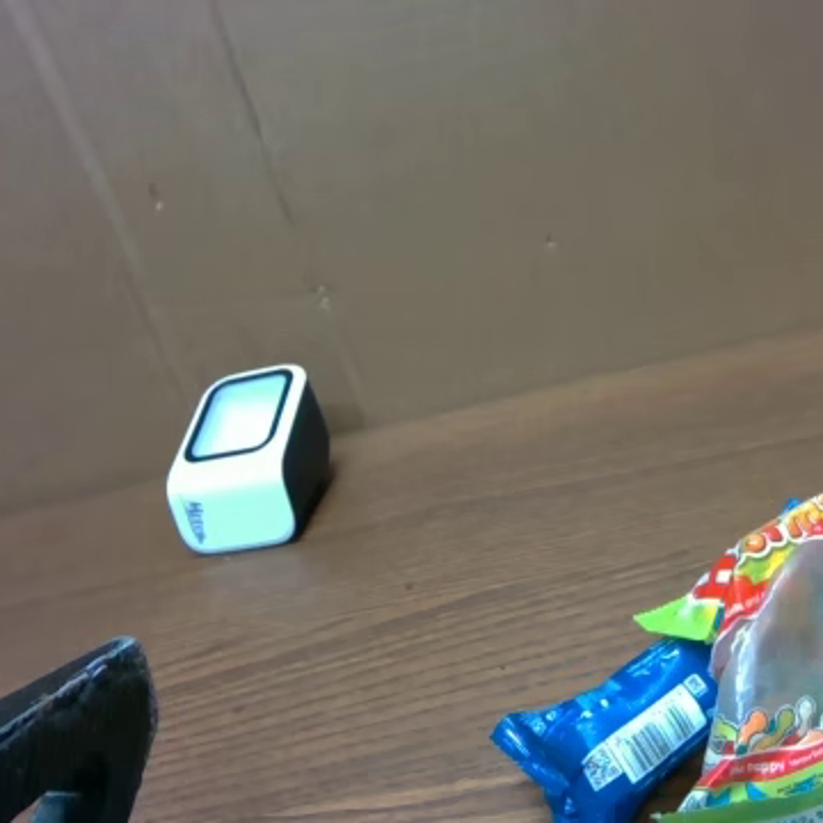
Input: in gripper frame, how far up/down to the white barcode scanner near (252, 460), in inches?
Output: In the gripper's frame, the vertical correction needed to align with the white barcode scanner near (252, 460) is 6.6 in down.
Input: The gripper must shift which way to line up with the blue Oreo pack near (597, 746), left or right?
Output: From the hand's current position, the blue Oreo pack near (597, 746) is to the right.
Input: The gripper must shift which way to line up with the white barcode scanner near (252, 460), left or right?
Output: From the hand's current position, the white barcode scanner near (252, 460) is to the left.
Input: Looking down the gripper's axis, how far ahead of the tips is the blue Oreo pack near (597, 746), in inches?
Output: Only counting the approach direction, the blue Oreo pack near (597, 746) is forward of the fingertip plane by 4.5 in.
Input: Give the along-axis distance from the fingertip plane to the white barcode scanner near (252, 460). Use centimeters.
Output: Ignoring sideways offset, the white barcode scanner near (252, 460) is ahead of the fingertips along the approach axis by 36.6 cm.
